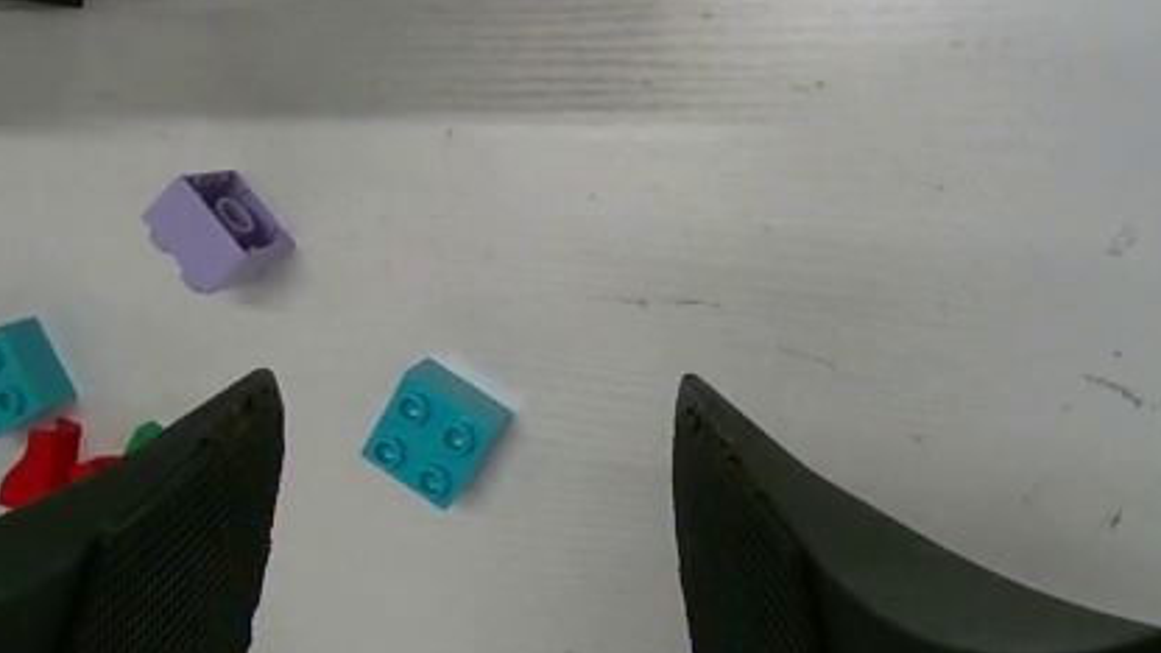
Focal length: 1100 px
[request] If I'm facing the camera, should I look to my left or right of the light blue brick near (436, 439) to find the purple lego near (213, 224)? Format: JSON
[reply] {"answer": "right"}
[request] Poking the purple lego near (213, 224) so it drifts away from the light blue brick near (436, 439): left or right side, as the camera sees it? Format: JSON
[reply] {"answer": "right"}
